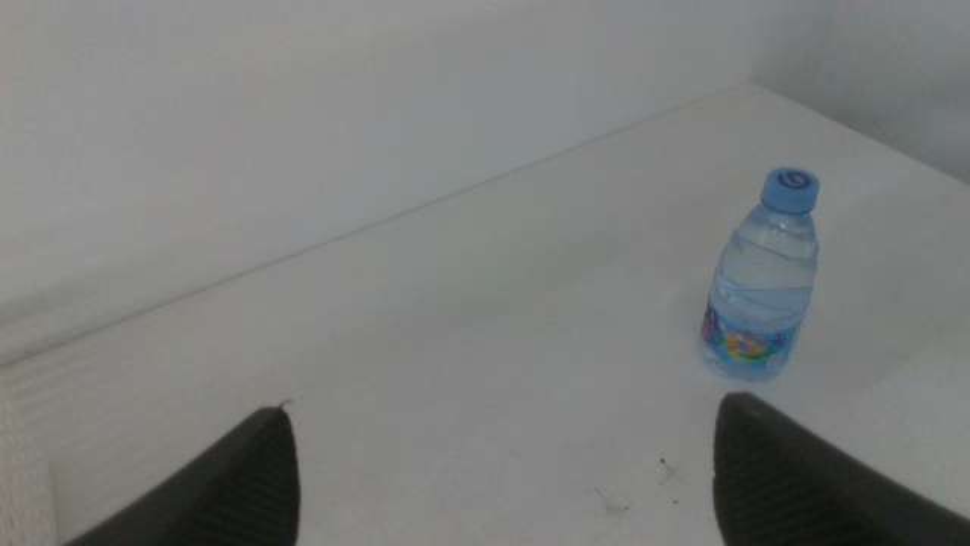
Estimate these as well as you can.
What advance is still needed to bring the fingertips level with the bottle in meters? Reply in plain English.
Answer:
In the pointing direction, the distance still to close between the jaws and the bottle is 0.313 meters.
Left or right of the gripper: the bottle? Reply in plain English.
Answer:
Relative to the gripper, the bottle is on the right.
